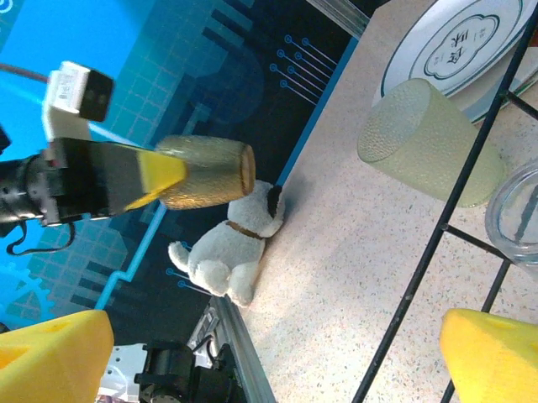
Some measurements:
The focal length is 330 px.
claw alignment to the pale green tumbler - 4 in right and 0 in up
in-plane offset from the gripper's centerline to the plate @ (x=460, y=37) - 9 in right and 3 in up
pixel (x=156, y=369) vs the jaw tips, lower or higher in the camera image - lower
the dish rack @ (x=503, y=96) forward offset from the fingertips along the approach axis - 5 in
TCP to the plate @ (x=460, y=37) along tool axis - 14 in
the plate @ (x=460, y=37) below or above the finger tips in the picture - above
